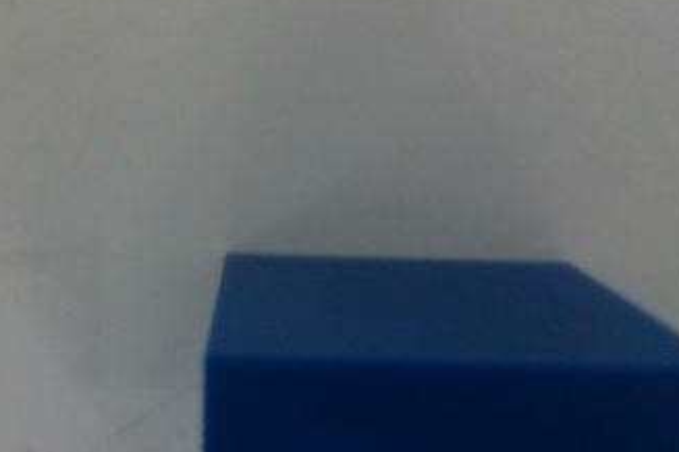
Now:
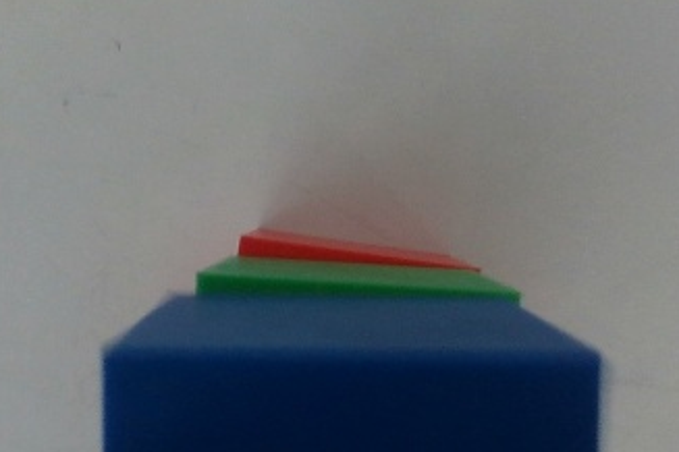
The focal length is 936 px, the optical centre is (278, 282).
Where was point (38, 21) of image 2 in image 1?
out of view
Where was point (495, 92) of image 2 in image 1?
out of view
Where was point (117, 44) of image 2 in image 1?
out of view
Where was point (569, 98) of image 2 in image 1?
out of view
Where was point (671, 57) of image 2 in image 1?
out of view
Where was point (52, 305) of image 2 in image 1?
out of view
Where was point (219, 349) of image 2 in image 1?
on the gripper
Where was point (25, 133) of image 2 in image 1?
out of view
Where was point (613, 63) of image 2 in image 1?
out of view
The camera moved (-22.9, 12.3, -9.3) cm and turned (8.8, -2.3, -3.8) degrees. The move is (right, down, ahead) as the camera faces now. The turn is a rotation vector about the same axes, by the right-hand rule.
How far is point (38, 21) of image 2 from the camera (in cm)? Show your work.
In image 1: out of view, so can't triangulate
Depth by eye ≈ 23.5 cm
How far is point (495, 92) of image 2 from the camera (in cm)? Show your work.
In image 1: out of view, so can't triangulate
Depth by eye ≈ 23.6 cm
